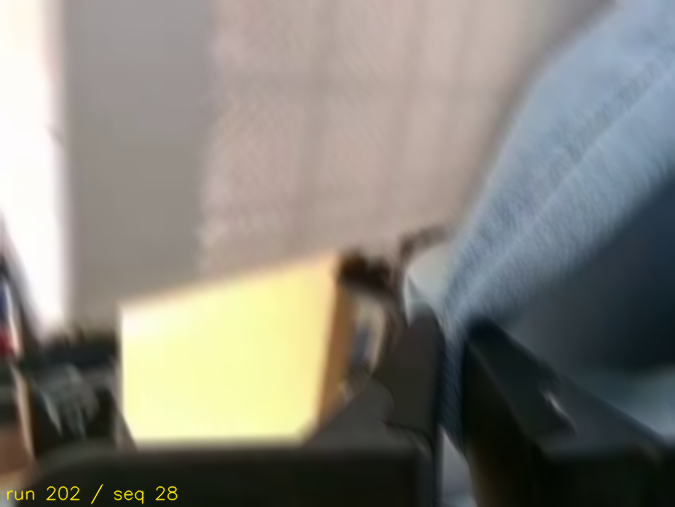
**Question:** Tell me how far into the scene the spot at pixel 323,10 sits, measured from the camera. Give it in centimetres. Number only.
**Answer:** 12.0

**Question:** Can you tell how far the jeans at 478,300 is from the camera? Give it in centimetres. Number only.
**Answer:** 9.5

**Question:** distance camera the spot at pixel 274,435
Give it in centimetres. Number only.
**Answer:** 53.6

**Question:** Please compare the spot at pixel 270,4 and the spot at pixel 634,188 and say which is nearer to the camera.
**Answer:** spot at pixel 634,188

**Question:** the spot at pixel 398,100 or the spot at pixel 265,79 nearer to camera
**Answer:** spot at pixel 265,79

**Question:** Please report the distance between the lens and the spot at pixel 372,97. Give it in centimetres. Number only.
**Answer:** 14.0

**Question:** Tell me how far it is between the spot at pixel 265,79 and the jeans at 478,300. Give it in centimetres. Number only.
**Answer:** 6.9

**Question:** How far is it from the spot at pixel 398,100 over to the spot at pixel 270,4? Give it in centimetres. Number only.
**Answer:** 4.8

